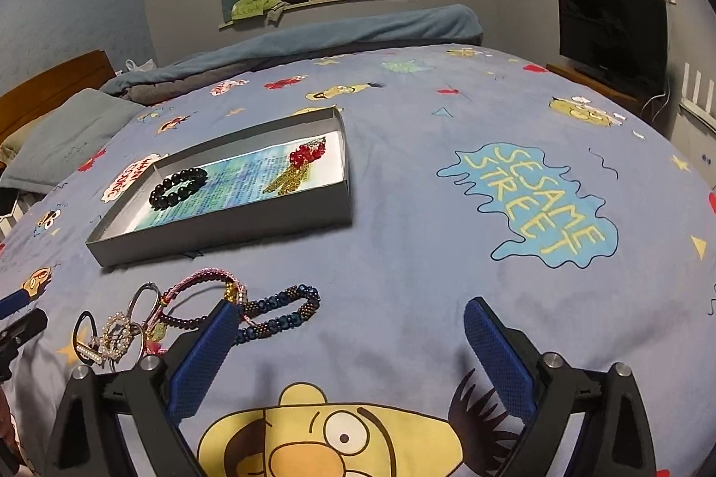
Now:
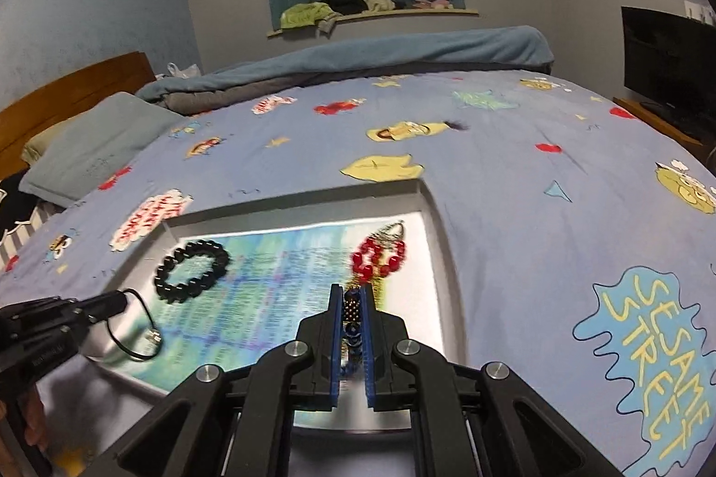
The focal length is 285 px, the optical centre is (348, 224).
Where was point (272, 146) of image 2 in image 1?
[231, 114]
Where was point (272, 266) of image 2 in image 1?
[238, 172]
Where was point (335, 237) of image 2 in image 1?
[280, 150]
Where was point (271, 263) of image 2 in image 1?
[237, 171]
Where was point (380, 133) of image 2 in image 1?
[316, 95]
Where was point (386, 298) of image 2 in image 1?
[311, 171]
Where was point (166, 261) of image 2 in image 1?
[158, 188]
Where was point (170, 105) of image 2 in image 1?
[133, 97]
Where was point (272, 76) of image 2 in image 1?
[226, 63]
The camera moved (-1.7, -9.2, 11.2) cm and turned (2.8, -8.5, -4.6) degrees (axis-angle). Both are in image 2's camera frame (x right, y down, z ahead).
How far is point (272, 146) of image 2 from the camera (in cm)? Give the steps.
Same point in image 1: (231, 114)
Lens distortion: too large to triangulate
Estimated depth ≈ 50.3 cm
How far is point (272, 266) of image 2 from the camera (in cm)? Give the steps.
Same point in image 1: (238, 172)
Lens distortion: too large to triangulate
Estimated depth ≈ 23.3 cm
